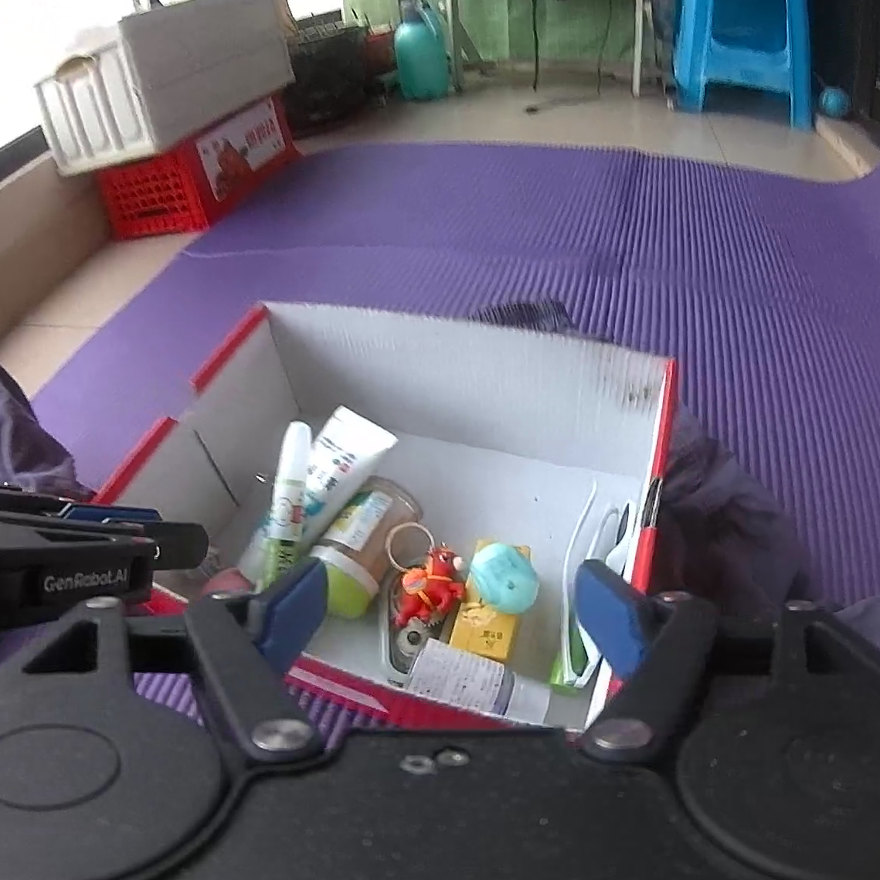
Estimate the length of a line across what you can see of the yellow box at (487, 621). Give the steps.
Actual size ~ 3.3 cm
Opposite edges: (458, 612), (516, 630)
Size in the image = sqrt((516 - 458)**2 + (630 - 612)**2) = 61 px
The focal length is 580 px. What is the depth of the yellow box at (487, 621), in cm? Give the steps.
Distance = focal length * actual size / size in the image = 580 * 3.3 / 61 = 31.4 cm
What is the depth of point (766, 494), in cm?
34.1
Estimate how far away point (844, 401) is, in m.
0.43
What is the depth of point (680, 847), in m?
0.04
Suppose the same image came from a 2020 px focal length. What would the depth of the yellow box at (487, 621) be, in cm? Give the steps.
Distance = focal length * actual size / size in the image = 2020 * 3.3 / 61 = 109.3 cm
